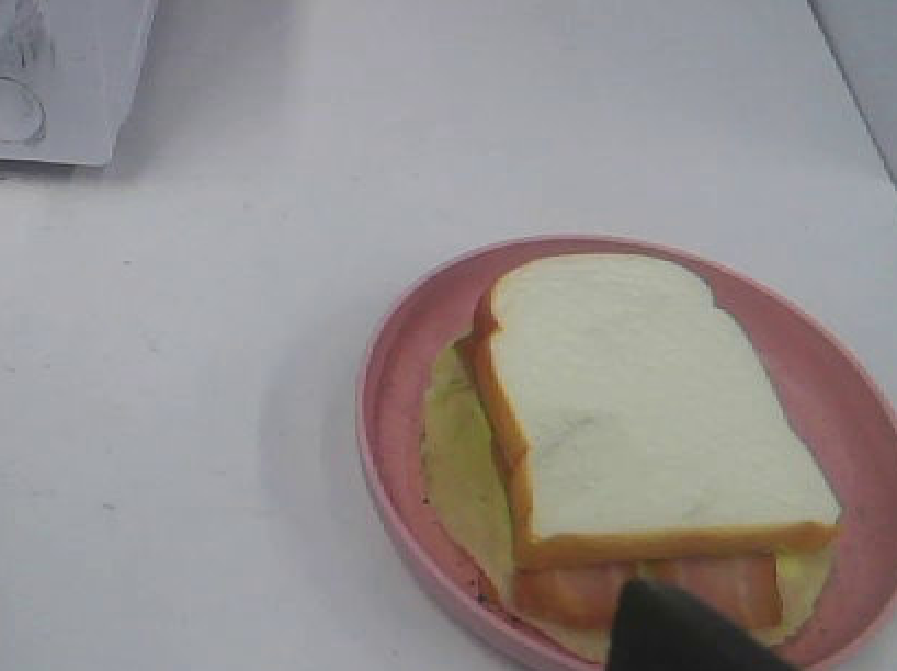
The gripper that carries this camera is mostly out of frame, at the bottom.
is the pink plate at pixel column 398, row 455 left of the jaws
no
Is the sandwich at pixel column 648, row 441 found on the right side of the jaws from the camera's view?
yes
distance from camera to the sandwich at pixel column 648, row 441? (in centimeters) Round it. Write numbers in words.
thirty-eight centimetres
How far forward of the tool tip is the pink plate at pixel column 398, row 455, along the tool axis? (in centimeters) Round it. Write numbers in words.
twenty-eight centimetres
